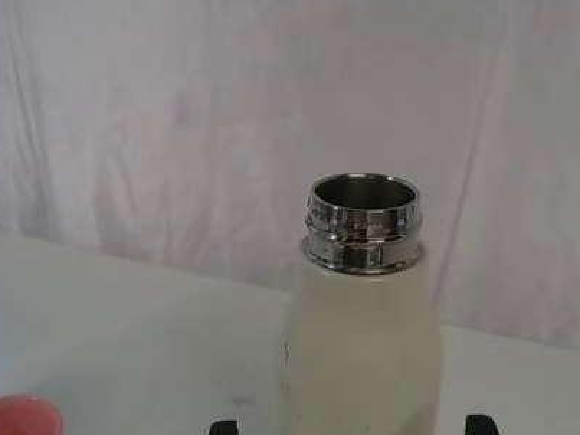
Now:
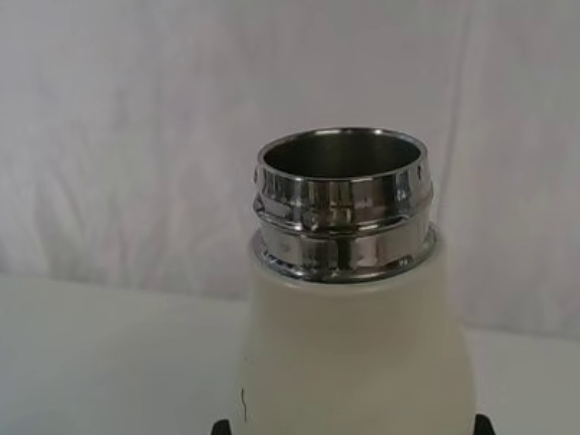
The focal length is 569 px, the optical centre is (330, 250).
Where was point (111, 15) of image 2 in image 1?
[182, 28]
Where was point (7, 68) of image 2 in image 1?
[86, 65]
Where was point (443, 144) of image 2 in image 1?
[462, 171]
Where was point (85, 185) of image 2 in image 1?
[142, 173]
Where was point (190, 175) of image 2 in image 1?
[236, 172]
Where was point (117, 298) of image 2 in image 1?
[163, 275]
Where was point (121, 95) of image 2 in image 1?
[183, 98]
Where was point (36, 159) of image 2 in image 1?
[101, 146]
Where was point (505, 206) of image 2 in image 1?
[513, 225]
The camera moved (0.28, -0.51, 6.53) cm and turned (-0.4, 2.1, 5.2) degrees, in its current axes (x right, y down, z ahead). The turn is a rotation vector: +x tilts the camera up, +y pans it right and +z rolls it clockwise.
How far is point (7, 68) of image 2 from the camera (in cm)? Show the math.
In image 1: (86, 65)
Lens distortion: small
Corrected for the turn = (86, 65) rotated by (0.4, -2.1, -5.2) degrees = (44, 82)
Disparity in x = 44 - 7 = 37 px
Pixels from centre = 44 - 330 = -286 px
Depth = (focal length × move right - pixels from centre × move ahead) / disparity = (569 × 0.28 - (-286) × 6.53) / 37 = (159.32 - (-1867.58)) / 37 = 2026.9 / 37 = 54.8 cm
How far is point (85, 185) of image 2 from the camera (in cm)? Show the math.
In image 1: (142, 173)
Lens distortion: small
Corrected for the turn = (142, 173) rotated by (0.4, -2.1, -5.2) degrees = (112, 186)
Disparity in x = 112 - 85 = 27 px
Pixels from centre = 112 - 330 = -218 px
Depth = (focal length × move right - pixels from centre × move ahead) / disparity = (569 × 0.28 - (-218) × 6.53) / 27 = (159.32 - (-1423.54)) / 27 = 1582.86 / 27 = 58.6 cm
